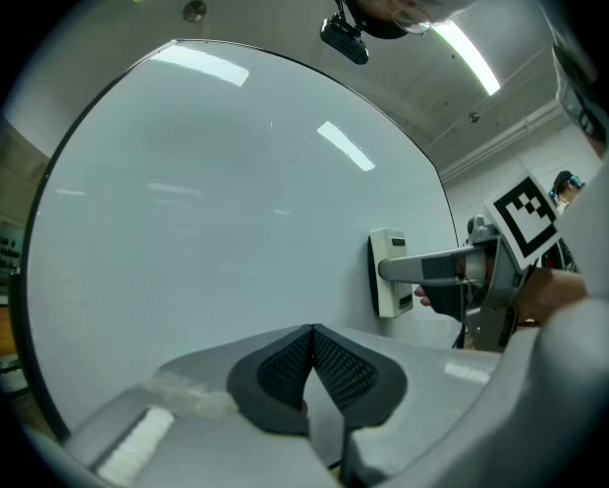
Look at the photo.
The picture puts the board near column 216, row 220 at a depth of 11.5 cm.
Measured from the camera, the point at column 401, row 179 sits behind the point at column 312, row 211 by 13.3 cm.
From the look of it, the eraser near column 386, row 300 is 15.4 cm from the camera.
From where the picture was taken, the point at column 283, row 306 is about 12.7 cm away.
